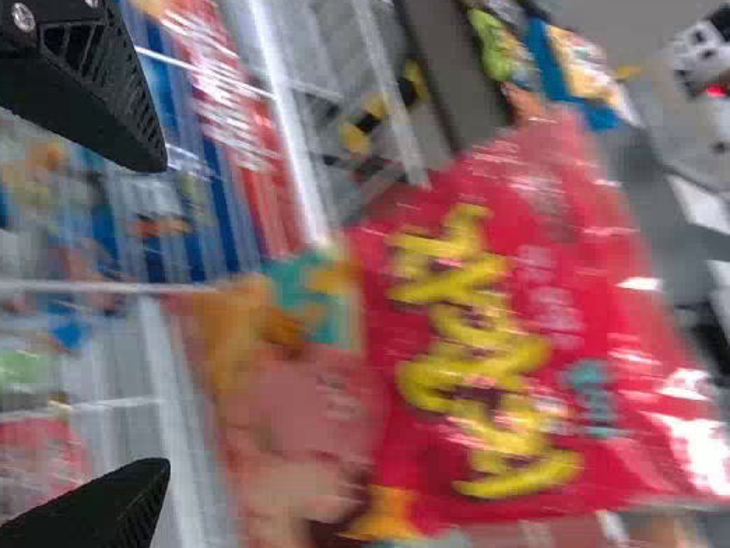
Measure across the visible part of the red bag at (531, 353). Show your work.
Real span ~ 16.6 cm
Edges: (506, 135), (550, 514)
Span in the image = sqrt((550 - 506)**2 + (514 - 135)**2) = 382 px
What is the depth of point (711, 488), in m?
0.207
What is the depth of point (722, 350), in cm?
346.9
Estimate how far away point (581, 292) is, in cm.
21.7
